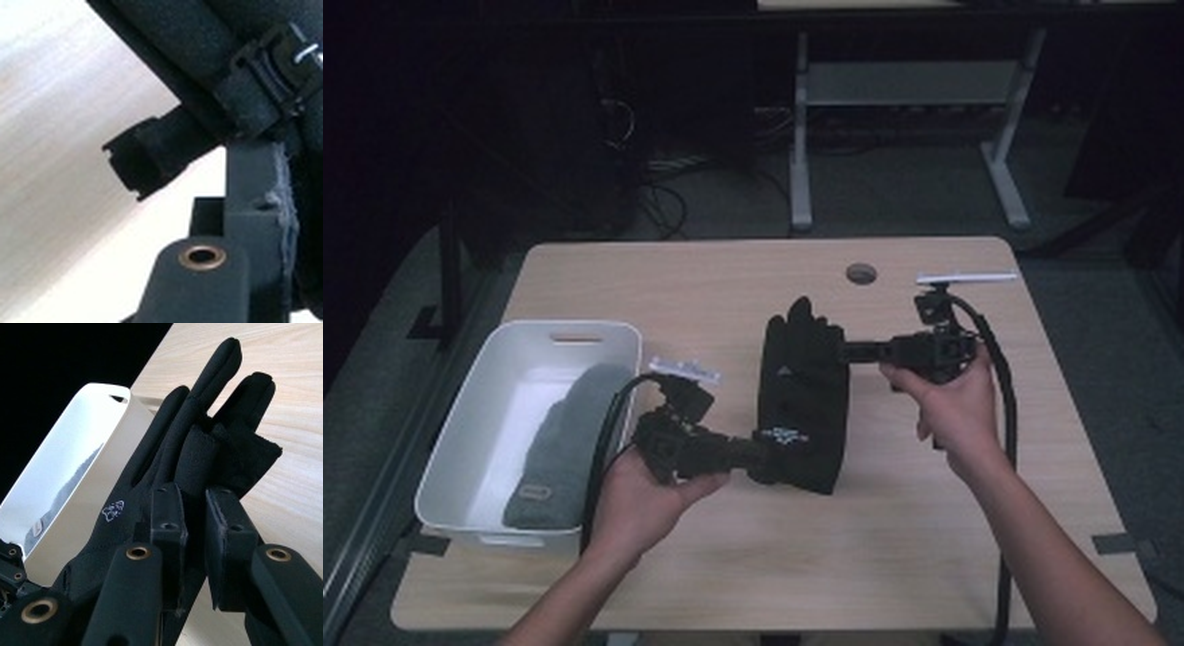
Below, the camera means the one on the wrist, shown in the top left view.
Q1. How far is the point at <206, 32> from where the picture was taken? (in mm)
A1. roughly 94 millimetres

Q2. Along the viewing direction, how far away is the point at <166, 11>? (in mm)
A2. roughly 93 millimetres

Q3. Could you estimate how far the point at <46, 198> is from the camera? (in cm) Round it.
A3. roughly 21 centimetres

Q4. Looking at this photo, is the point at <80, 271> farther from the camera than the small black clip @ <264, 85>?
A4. yes

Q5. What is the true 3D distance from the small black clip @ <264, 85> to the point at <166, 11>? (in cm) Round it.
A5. roughly 2 centimetres

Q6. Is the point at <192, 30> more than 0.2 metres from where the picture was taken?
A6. no

